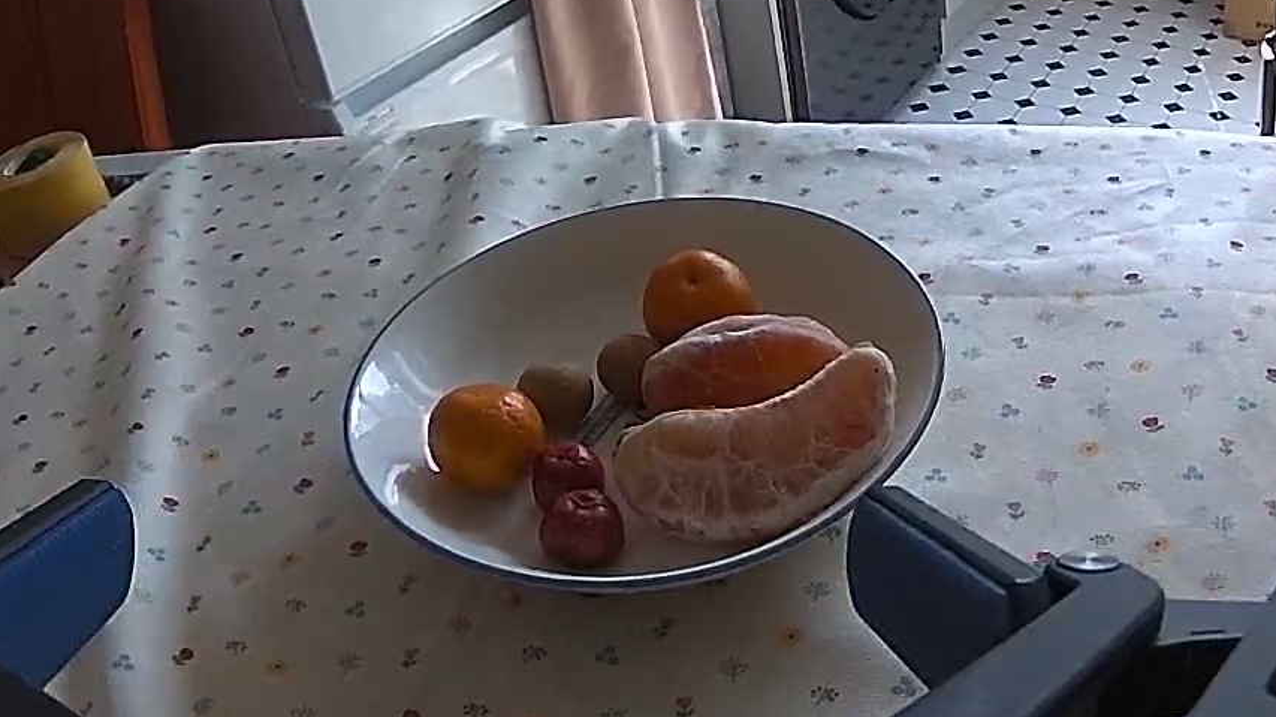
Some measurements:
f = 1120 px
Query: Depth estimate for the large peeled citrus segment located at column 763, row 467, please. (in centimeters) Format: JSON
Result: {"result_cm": 32.3}
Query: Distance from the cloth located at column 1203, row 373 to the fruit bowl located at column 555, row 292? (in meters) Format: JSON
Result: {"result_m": 0.256}
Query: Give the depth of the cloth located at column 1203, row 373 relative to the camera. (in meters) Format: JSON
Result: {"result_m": 0.337}
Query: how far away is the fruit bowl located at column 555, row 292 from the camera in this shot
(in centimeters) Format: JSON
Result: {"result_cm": 44.8}
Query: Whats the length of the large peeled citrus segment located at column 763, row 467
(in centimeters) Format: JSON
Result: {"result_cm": 8.7}
